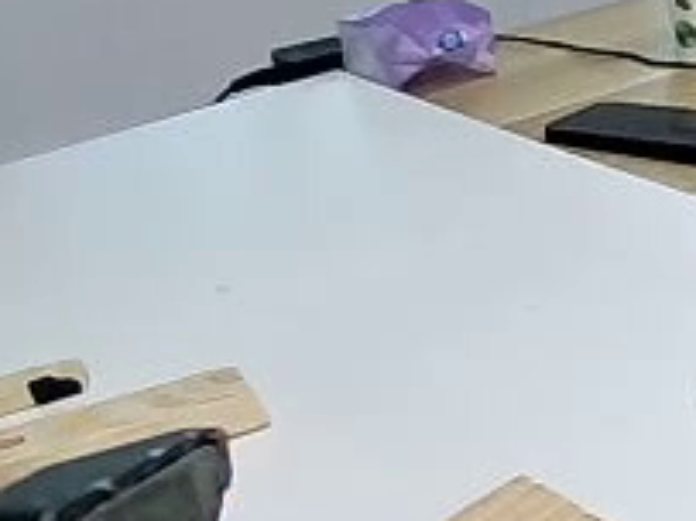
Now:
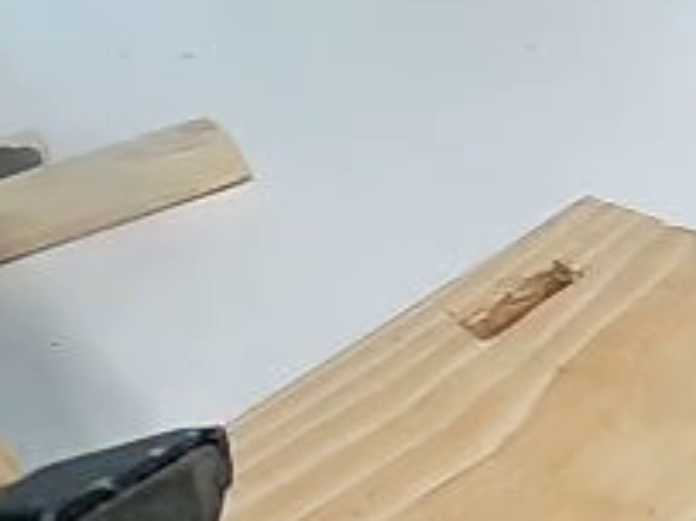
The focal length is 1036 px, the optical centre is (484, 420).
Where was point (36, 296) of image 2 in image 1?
out of view
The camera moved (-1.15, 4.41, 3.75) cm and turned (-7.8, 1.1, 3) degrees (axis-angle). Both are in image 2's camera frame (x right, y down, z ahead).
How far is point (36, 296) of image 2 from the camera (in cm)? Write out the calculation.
Match in image 1: out of view, so can't triangulate
Depth ≈ 39.3 cm
